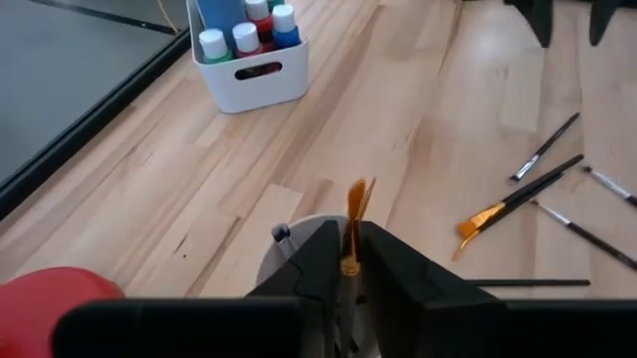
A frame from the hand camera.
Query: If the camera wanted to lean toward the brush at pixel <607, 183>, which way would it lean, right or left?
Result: right
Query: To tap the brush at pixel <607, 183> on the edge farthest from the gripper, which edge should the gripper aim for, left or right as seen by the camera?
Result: right
